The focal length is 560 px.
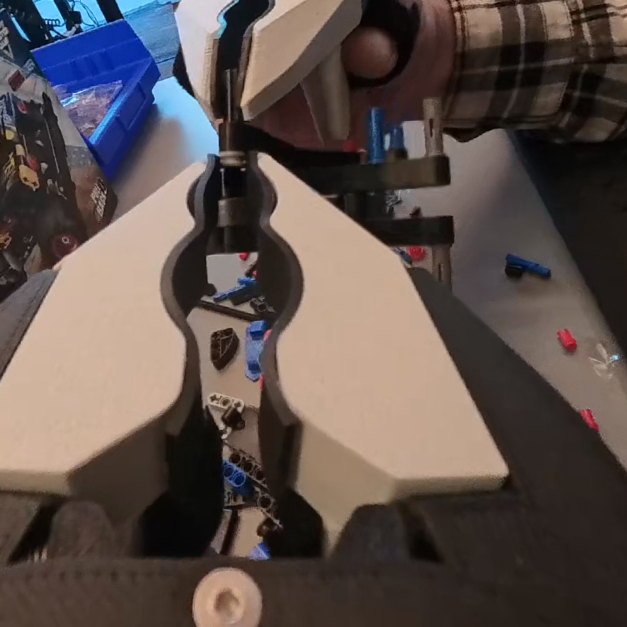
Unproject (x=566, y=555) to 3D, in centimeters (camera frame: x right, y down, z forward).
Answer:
(2.4, 2.3, 6.6)

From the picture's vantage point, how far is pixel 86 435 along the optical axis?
2.68 inches

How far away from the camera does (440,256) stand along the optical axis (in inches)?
7.74

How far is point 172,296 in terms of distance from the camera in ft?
0.298

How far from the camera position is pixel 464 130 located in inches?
13.29

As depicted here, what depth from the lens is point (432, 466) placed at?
7.1 centimetres

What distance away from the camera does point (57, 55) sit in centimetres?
60.9

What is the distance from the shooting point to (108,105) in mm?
575

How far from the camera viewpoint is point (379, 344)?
0.085m

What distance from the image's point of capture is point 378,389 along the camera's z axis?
7.9cm

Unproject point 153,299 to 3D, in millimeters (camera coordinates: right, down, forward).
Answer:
(-26, -3, 86)
